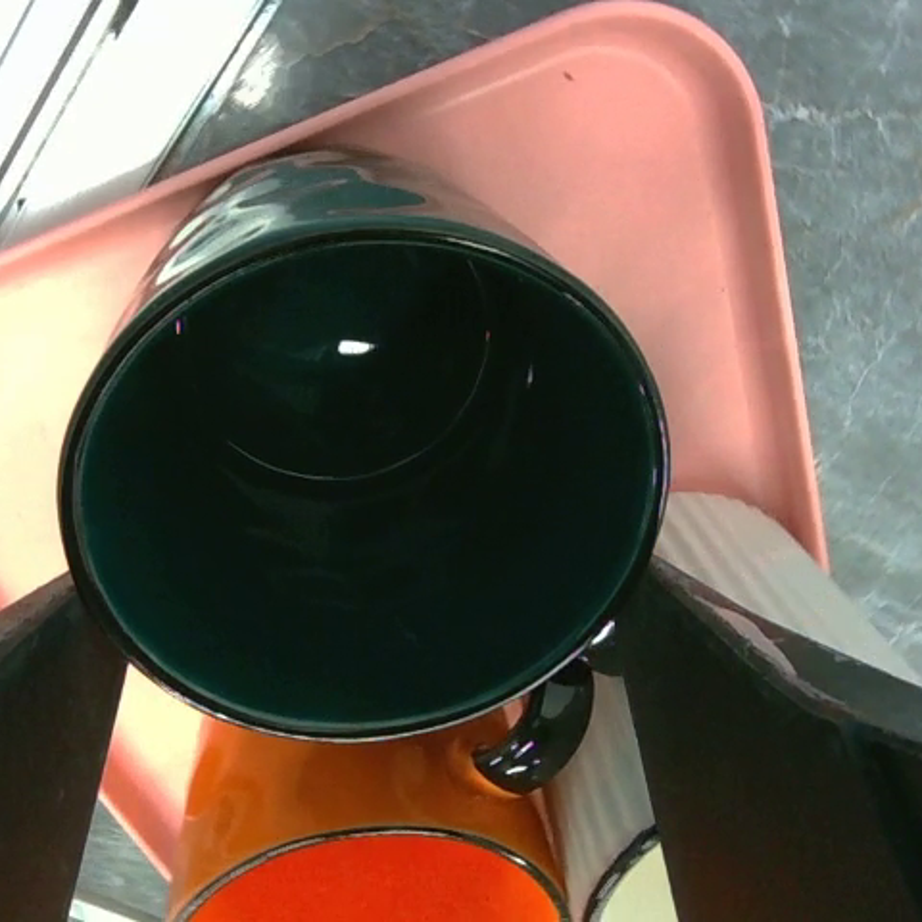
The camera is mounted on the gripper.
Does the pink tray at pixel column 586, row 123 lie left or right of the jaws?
right
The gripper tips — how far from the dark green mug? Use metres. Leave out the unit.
0.044
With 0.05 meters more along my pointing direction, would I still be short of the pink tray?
Yes
